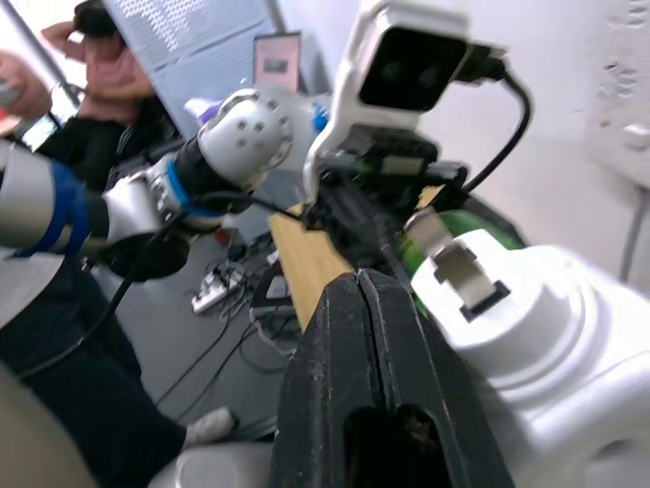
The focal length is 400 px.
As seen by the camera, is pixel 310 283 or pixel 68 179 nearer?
pixel 68 179

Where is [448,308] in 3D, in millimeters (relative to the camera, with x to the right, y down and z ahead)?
(27, 14, 86)

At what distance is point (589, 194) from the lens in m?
0.399

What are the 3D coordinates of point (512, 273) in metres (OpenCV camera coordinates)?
(0.039, 0.006, 0.083)

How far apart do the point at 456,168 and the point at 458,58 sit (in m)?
0.050

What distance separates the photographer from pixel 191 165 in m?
0.282

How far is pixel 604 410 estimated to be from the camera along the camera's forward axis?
0.236ft

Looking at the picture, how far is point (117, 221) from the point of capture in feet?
1.001

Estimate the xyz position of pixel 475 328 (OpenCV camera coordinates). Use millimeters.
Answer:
(30, 17, 80)

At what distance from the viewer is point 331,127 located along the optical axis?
0.602 ft

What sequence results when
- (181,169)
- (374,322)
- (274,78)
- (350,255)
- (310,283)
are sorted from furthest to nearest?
1. (274,78)
2. (310,283)
3. (181,169)
4. (350,255)
5. (374,322)

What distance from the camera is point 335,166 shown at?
18.3 centimetres

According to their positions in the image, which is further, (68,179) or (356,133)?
(68,179)

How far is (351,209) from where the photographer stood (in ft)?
0.546

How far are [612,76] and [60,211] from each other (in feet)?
1.433

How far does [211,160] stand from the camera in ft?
0.904

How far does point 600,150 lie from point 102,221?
1.416 feet

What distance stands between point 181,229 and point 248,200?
0.204 ft

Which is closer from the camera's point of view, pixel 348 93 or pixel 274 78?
pixel 348 93

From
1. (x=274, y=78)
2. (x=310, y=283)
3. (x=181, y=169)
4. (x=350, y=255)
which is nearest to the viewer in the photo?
(x=350, y=255)

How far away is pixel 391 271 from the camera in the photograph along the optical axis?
0.407 ft

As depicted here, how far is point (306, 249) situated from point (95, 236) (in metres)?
0.368

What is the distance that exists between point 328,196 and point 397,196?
0.035 meters
